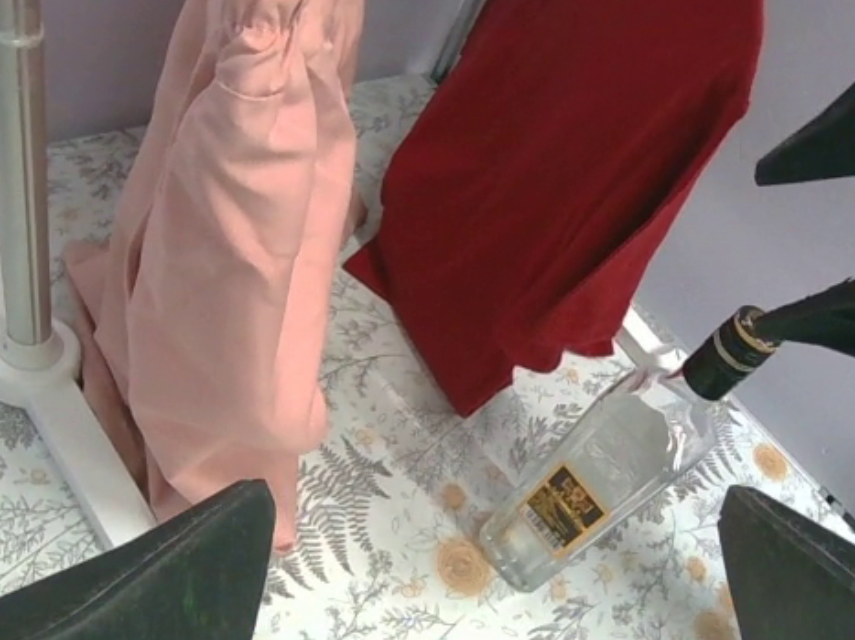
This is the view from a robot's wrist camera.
Prompt: if the gripper stays where it is, does the bottle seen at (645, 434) have to go left to line up with it? Reply YES or NO.
Response: YES.

Prompt: hand left of the black-and-gold label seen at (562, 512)? Reply YES or NO.
Response: YES.

